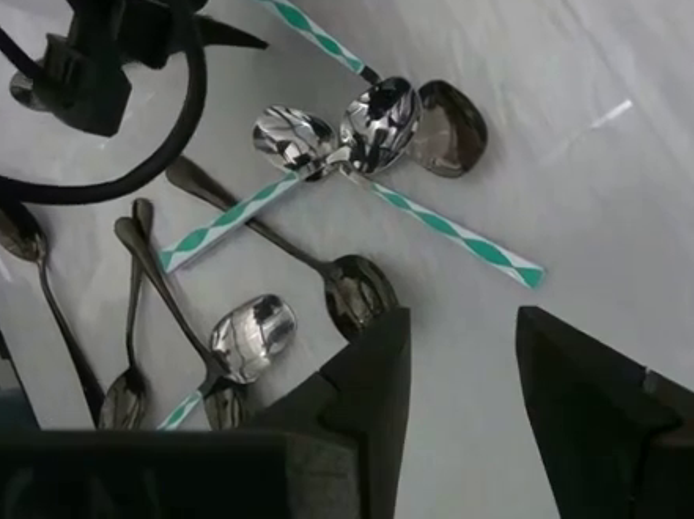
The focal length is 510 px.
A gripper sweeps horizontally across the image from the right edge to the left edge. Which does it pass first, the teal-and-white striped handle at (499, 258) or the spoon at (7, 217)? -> the teal-and-white striped handle
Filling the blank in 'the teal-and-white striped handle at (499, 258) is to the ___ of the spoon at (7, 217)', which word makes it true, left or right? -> right
